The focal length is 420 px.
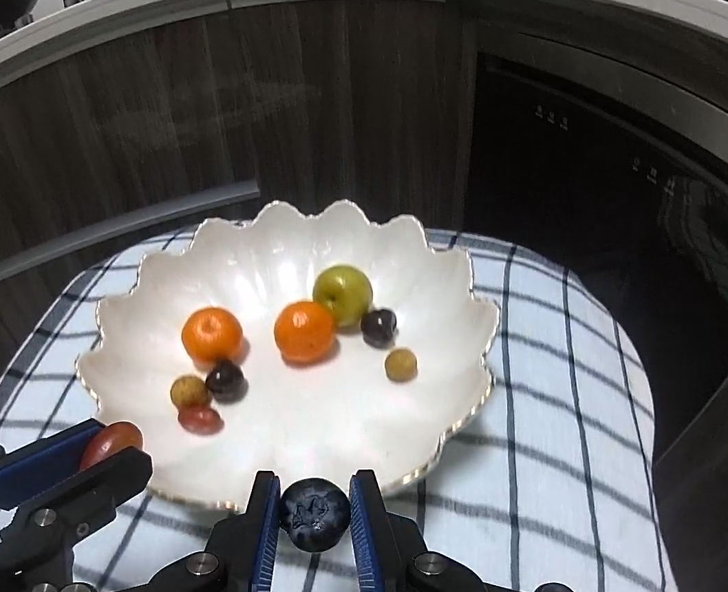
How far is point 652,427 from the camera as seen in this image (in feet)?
0.88

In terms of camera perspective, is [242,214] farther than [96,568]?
Yes

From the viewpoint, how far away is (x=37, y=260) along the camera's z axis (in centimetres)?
60.8

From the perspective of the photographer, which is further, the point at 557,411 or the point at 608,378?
the point at 608,378

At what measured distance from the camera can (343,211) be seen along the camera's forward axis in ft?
1.22

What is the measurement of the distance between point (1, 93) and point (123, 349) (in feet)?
1.79

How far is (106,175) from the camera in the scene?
0.59m

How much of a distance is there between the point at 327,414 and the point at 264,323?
10.7cm

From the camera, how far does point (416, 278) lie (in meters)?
0.34

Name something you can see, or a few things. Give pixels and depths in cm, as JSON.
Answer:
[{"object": "green apple", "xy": [343, 292], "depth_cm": 31.6}, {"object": "small red tomato", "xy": [197, 419], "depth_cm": 25.6}, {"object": "checked cloth", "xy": [569, 447], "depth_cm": 25.5}, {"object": "blueberry", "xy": [315, 513], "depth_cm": 10.3}]

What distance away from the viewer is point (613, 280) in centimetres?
51.5

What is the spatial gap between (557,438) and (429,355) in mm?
111

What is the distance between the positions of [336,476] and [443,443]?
0.241 feet

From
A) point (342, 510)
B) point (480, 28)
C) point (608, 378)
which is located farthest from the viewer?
point (480, 28)

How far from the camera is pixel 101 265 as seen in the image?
0.43 metres

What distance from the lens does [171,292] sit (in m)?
0.33

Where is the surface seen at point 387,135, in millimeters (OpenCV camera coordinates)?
(47, -295, 742)

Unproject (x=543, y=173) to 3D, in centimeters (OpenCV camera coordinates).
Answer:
(27.8, -19.6, 60.0)
